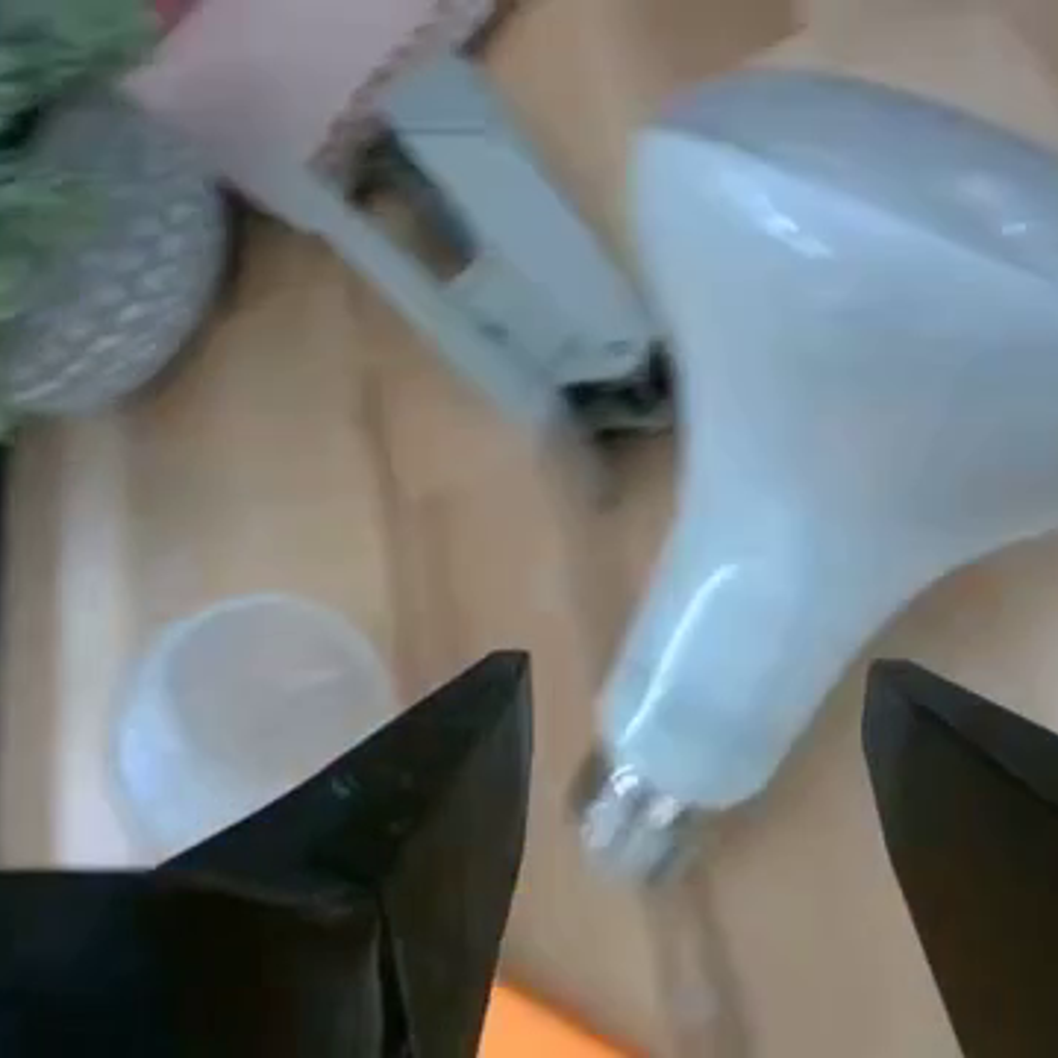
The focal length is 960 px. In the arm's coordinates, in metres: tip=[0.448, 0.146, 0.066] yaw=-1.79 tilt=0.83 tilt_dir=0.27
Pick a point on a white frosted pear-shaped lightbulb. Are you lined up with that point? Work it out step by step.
White frosted pear-shaped lightbulb: pixel (930, 383)
Going straight down, the gripper lands at: (783, 752)
Gap right in the image ≈ 0.032 m
Gap up in the image ≈ 0.035 m
Image right, in the arm's axes = (cos(yaw), sin(yaw)) = (cos(-1.79), sin(-1.79)) = (-0.217, -0.976)
Image up, in the arm's axes = (-sin(yaw), cos(yaw)) = (0.976, -0.217)
Move = gap right * image right + gap up * image up = 0.032 * (-0.217, -0.976) + 0.035 * (0.976, -0.217) = (0.027, -0.039) m
New position = tip + move = (0.448, 0.146) + (0.027, -0.039) = (0.475, 0.107) m
Length of the move = sqrt(0.027^2 + (-0.039)^2) = 0.047 m
Lined up (within 0.02 m)? 0.047 >= 0.02, so no
